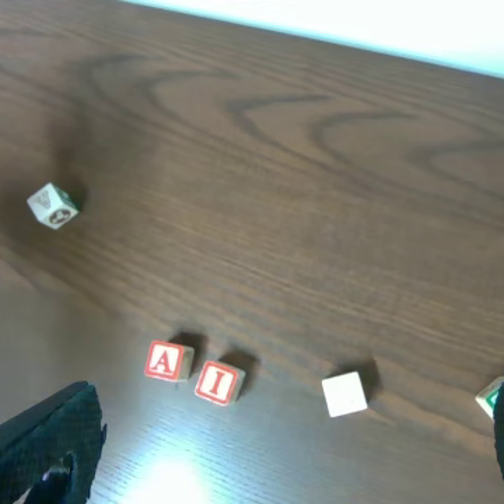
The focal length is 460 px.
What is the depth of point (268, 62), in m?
0.49
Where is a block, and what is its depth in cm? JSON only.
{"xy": [53, 209], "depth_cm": 44.9}
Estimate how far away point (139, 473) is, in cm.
40.3
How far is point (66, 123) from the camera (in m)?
0.51
